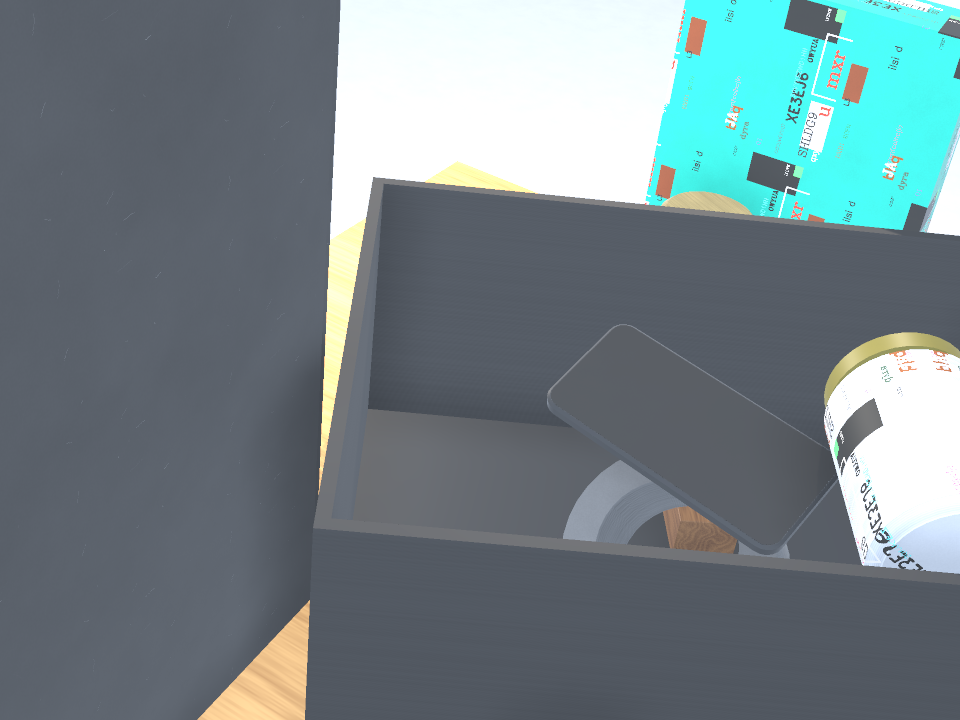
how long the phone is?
5.8 inches
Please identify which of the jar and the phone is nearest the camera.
The jar
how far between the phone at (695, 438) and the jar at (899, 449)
4.8 inches
